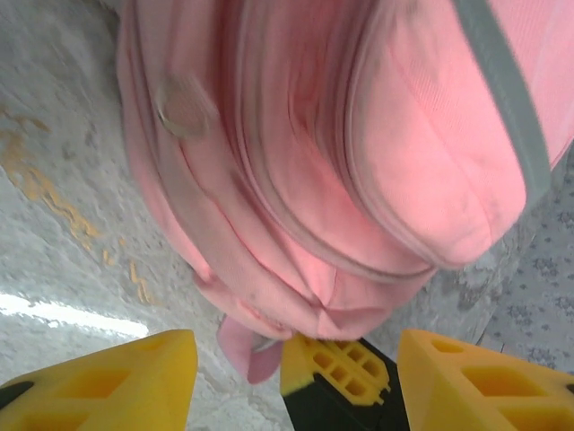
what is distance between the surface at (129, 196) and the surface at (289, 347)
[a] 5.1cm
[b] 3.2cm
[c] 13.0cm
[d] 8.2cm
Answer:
c
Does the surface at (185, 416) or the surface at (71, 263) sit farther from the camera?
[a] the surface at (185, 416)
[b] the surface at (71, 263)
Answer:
b
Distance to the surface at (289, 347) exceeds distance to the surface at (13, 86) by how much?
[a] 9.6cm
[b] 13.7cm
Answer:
a
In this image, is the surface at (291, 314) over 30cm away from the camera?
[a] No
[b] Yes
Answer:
a
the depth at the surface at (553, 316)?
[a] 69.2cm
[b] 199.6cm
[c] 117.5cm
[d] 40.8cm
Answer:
a
